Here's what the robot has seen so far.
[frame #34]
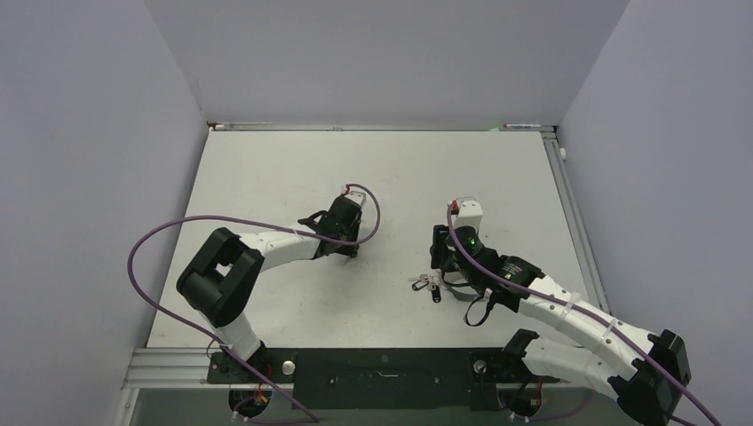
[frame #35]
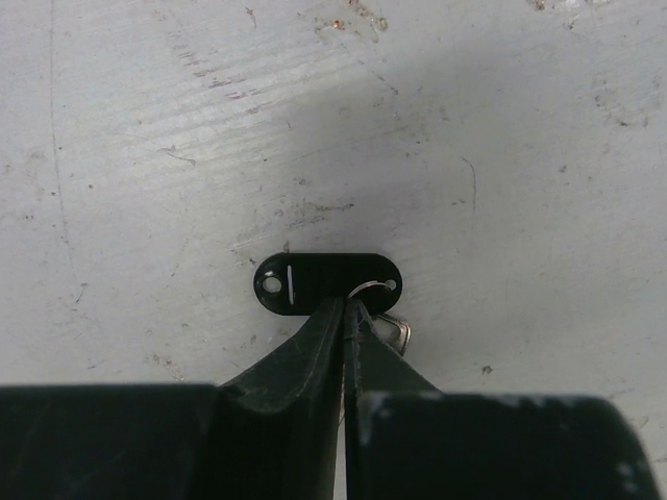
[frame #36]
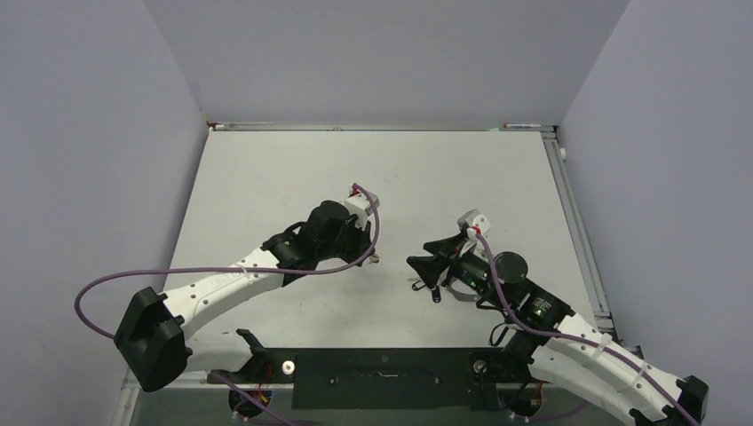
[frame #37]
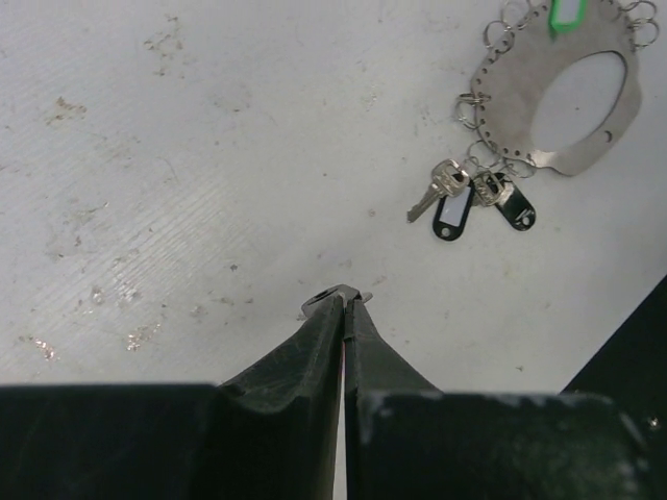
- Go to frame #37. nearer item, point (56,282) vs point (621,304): point (56,282)
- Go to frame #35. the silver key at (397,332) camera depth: 158 mm
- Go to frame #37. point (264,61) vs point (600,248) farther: point (600,248)
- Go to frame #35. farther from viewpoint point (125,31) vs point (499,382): point (499,382)
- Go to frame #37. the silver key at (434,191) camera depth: 304 mm
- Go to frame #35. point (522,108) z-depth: 140 mm
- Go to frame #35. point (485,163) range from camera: 144 mm
